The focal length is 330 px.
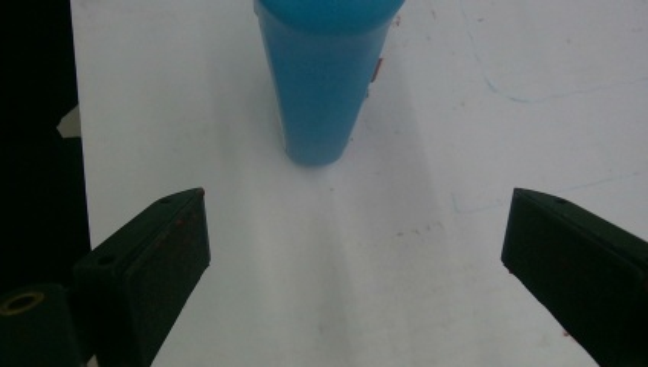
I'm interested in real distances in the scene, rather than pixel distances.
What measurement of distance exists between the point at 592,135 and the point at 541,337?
0.160 metres

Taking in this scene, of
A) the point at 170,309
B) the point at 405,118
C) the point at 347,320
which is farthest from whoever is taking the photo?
the point at 405,118

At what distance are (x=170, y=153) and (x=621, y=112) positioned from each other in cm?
35.1

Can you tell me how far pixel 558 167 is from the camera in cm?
25.2

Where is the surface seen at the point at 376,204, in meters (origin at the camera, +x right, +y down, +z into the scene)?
(0.039, 0.014, 0.238)

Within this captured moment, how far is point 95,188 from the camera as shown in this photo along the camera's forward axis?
8.93 inches

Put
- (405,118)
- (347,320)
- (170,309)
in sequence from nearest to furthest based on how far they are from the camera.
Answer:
(170,309), (347,320), (405,118)

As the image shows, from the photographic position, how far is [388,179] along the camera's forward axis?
0.791 ft

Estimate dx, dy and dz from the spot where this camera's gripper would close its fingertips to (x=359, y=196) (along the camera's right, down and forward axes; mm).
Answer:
(18, 1, 125)

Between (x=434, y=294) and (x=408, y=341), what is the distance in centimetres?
3.6

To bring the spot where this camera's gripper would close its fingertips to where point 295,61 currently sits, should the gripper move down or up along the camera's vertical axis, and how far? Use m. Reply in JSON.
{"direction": "up", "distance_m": 0.047}

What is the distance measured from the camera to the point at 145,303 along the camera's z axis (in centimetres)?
6.6

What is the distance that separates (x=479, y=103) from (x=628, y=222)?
14.3 centimetres

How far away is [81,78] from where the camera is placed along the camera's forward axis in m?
0.239

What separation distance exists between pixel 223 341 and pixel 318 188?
0.119 metres

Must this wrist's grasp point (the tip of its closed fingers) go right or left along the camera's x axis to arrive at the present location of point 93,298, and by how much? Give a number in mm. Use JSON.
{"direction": "left", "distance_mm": 50}

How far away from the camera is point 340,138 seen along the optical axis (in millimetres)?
181

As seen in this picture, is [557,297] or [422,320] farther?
[422,320]

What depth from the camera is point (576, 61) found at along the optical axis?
0.886 feet

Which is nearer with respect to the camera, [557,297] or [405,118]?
[557,297]

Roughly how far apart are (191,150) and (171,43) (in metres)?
0.086

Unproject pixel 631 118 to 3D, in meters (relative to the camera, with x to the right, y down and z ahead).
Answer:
(0.248, -0.053, 0.265)

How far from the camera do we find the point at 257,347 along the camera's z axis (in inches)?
8.49

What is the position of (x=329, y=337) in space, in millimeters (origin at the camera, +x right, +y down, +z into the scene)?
(4, 102, 220)

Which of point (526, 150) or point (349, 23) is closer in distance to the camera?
point (349, 23)

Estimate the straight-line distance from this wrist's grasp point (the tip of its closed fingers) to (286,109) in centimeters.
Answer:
5.9

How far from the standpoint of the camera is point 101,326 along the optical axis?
0.061 metres
